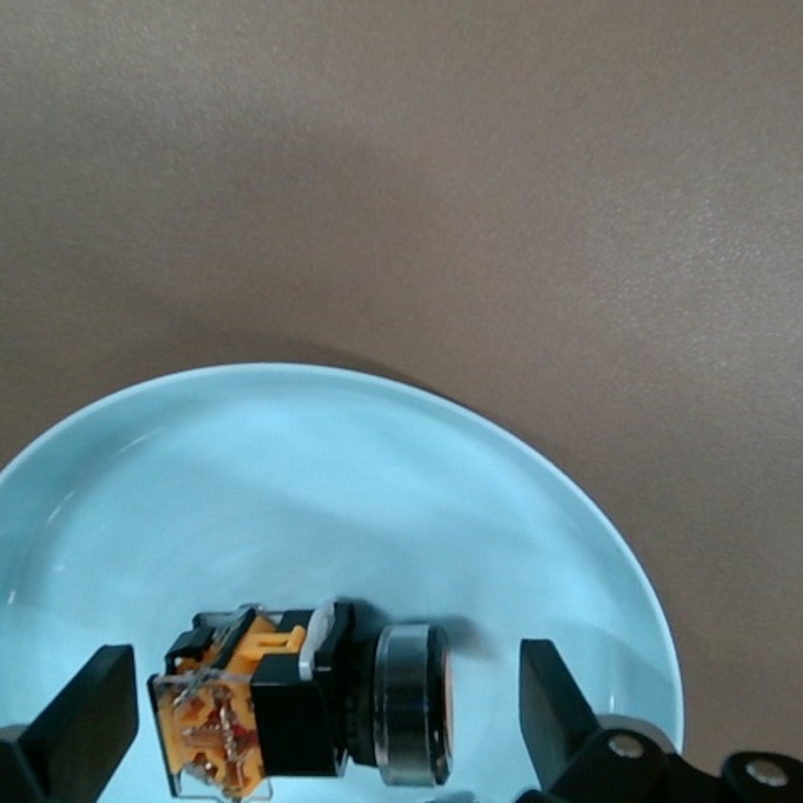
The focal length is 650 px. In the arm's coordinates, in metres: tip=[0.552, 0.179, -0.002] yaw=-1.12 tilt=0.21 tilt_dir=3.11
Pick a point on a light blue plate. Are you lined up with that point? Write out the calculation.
Light blue plate: pixel (335, 485)
Going straight down, the gripper lands at: (332, 653)
Gap right in the image ≈ 0.002 m
Gap up in the image ≈ 0.045 m
Image right, in the arm's axes = (cos(yaw), sin(yaw)) = (cos(-1.12), sin(-1.12)) = (0.436, -0.900)
Image up, in the arm's axes = (-sin(yaw), cos(yaw)) = (0.900, 0.436)
Move = gap right × image right + gap up × image up = 0.002 × (0.436, -0.900) + 0.045 × (0.900, 0.436) = (0.041, 0.018) m
New position = tip + move = (0.552, 0.179) + (0.041, 0.018) = (0.593, 0.197) m
Length of the move = √(0.041² + 0.018²) = 0.045 m
Lined up (within 0.02 m)? 0.045 ≥ 0.02, so no
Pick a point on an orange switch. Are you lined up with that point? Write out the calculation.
Orange switch: pixel (308, 696)
Going straight down, the gripper lands at: (332, 653)
Gap right in the image ≈ -0.001 m
Gap up in the image ≈ 0.006 m, ignoring height (the point only appears below the landing spot because of the viewpoint)
Image right, in the arm's axes = (cos(yaw), sin(yaw)) = (cos(-1.12), sin(-1.12)) = (0.436, -0.900)
Image up, in the arm's axes = (-sin(yaw), cos(yaw)) = (0.900, 0.436)
Move = gap right × image right + gap up × image up = -0.001 × (0.436, -0.900) + 0.006 × (0.900, 0.436) = (0.005, 0.004) m
New position = tip + move = (0.552, 0.179) + (0.005, 0.004) = (0.557, 0.183) m
Length of the move = √(0.005² + 0.004²) = 0.006 m
Lined up (within 0.02 m)? 0.006 < 0.02, so yes
